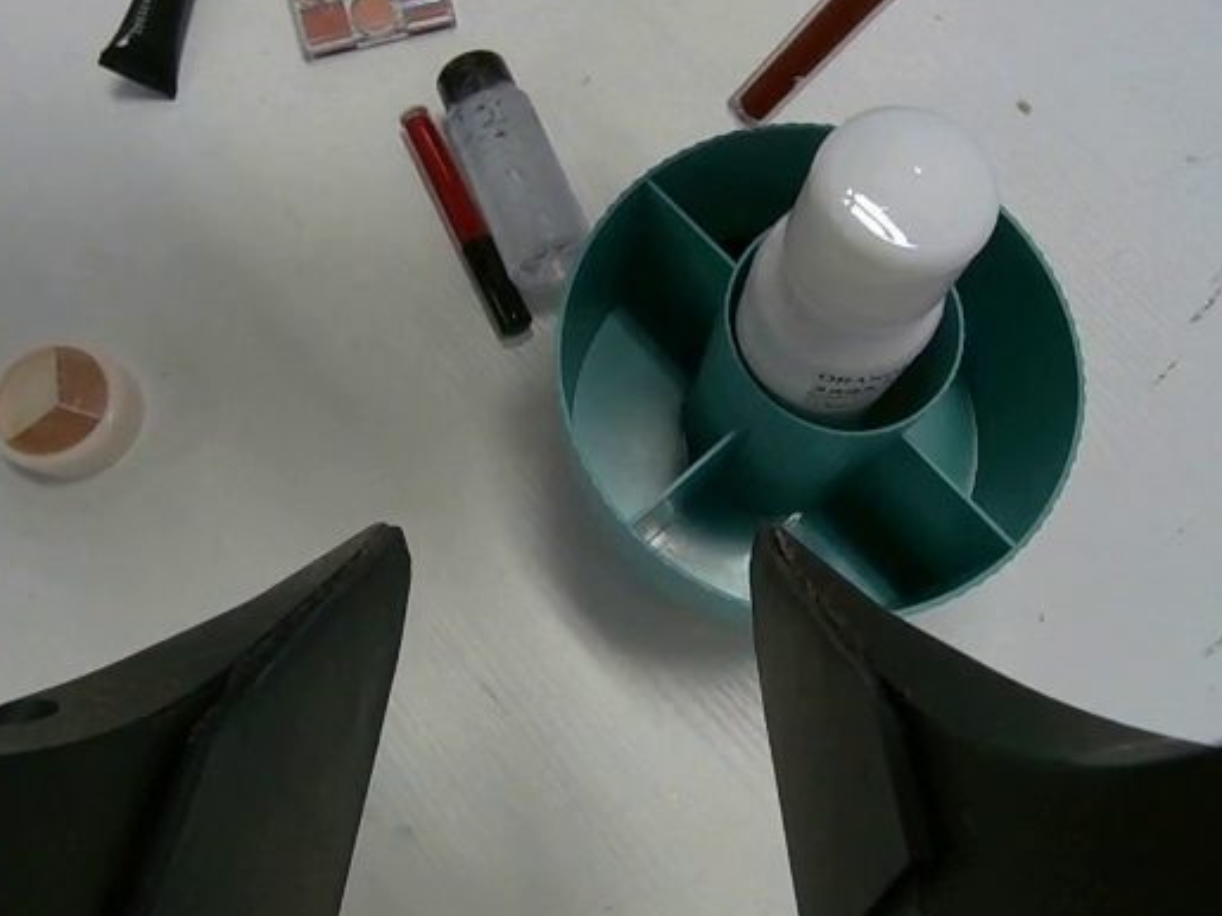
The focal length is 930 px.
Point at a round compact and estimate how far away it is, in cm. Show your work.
Location: (65, 406)
Endpoints: (65, 347), (65, 478)
Apparent size = 478 - 347 = 131 px
Physical size: about 4.7 cm
Depth = focal length * physical size / apparent size = 930 * 4.7 / 131 = 33.4 cm
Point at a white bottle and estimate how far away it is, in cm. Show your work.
Location: (850, 276)
Endpoints: (788, 213), (942, 308)
Apparent size = sqrt((942 - 788)^2 + (308 - 213)^2) = 181 px
Physical size: about 3.7 cm
Depth = focal length * physical size / apparent size = 930 * 3.7 / 181 = 19.0 cm
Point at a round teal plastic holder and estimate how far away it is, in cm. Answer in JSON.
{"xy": [919, 497], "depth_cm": 26.4}
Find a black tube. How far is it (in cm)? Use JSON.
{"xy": [145, 46], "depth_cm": 37.2}
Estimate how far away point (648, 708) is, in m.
0.321
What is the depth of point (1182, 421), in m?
0.358
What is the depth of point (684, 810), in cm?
31.2
